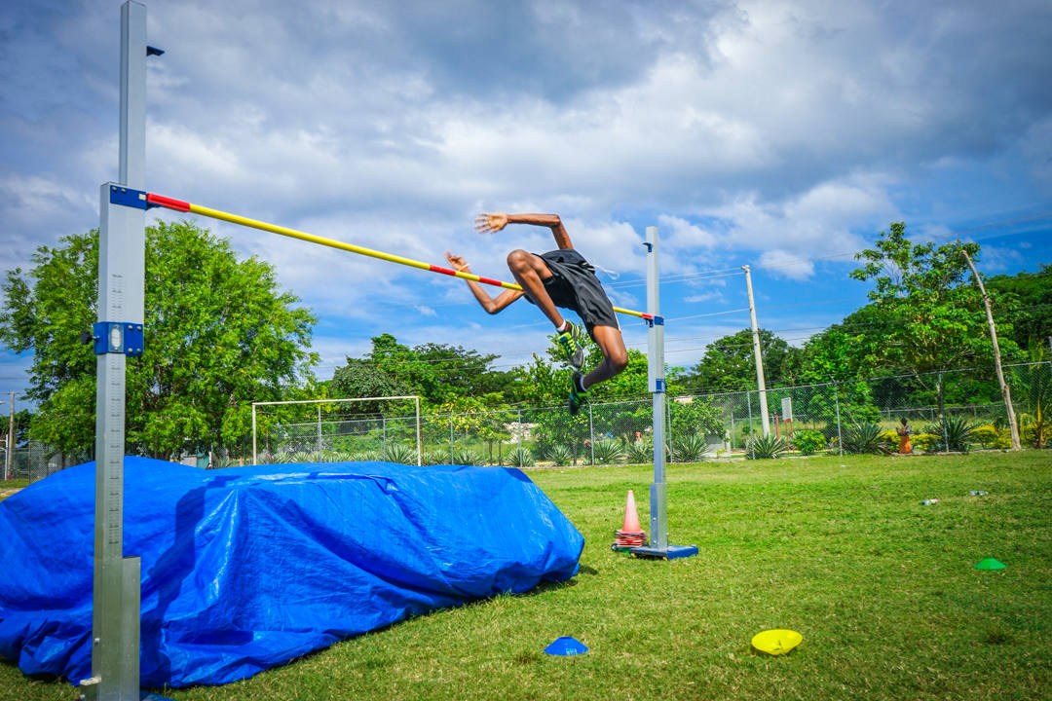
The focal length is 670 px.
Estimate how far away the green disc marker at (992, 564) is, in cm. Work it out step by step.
Opposite edges: (974, 565), (1005, 566)
True span parallel to the image plane: about 24.3 cm
Span in pixels = sqrt((1005 - 974)^2 + (566 - 565)^2) = 31 px
Distance = focal length * true span / span in pixels = 670 * 24.3 / 31 = 525.2 cm
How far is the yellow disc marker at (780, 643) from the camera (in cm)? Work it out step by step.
Opposite edges: (750, 642), (802, 639)
True span parallel to the image plane: about 28.2 cm
Span in pixels = sqrt((802 - 750)^2 + (642 - 639)^2) = 52 px
Distance = focal length * true span / span in pixels = 670 * 28.2 / 52 = 363.3 cm
